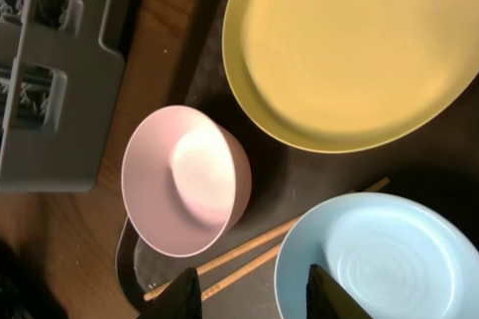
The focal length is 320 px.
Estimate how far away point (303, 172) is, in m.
0.250
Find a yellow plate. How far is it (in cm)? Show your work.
Pixel: (347, 67)
Opposite edges: (227, 75), (475, 75)
Size in pixels = 475 - 227 = 248 px
Real size ≈ 17.0 cm
Depth = focal length * real size / size in pixels = 320 * 17.0 / 248 = 21.9 cm
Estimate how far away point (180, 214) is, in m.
0.299
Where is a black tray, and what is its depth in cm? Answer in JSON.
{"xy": [475, 165], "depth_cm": 19.5}
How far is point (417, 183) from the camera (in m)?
0.212
